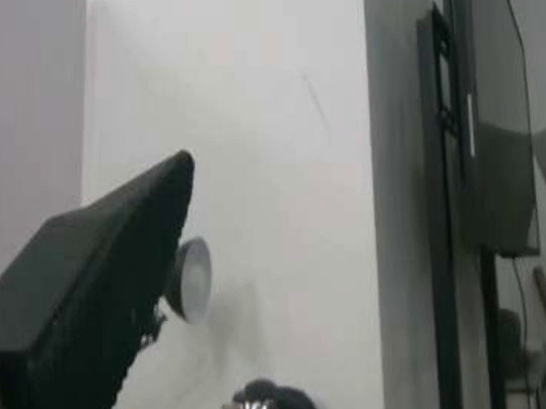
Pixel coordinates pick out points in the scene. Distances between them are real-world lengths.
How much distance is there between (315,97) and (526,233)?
24.64 inches

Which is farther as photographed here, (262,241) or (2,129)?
(2,129)

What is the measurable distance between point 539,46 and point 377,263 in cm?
261.8

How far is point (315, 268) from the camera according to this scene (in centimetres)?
100.8

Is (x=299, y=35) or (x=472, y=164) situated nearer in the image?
(x=472, y=164)

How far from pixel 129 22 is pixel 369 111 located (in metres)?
0.690

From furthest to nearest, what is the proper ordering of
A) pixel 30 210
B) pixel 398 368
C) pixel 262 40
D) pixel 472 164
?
pixel 30 210 → pixel 262 40 → pixel 398 368 → pixel 472 164

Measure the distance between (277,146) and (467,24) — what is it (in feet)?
1.433

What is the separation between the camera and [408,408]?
98.7 centimetres

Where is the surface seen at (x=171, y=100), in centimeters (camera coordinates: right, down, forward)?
(-23.7, -18.8, 123.1)

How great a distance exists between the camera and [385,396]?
0.920m

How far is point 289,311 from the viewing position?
3.407ft

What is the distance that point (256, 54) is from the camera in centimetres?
110.2

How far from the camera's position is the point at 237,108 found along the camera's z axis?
112.4 centimetres

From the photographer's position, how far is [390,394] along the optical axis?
0.935 meters

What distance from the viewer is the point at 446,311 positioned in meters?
0.955

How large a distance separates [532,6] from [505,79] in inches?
91.67

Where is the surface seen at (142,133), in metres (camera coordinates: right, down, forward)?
(-0.312, -0.133, 1.279)

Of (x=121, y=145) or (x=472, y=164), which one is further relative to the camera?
(x=121, y=145)

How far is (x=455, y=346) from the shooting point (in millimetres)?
948

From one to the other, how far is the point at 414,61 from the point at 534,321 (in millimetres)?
2048

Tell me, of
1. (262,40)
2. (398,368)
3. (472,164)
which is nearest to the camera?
(472,164)

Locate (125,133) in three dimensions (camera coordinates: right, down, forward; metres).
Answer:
(-0.361, -0.136, 1.311)
